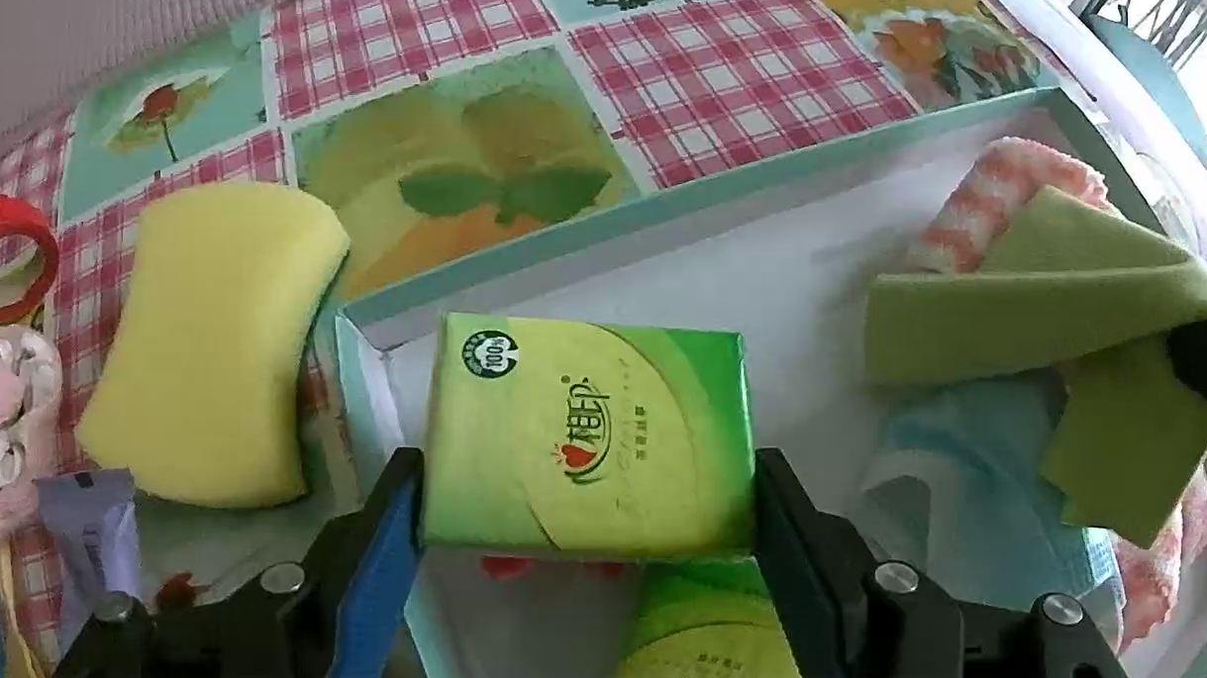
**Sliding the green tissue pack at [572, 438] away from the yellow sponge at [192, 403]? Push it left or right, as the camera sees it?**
Right.

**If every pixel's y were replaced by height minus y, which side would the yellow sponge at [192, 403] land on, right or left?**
Left.

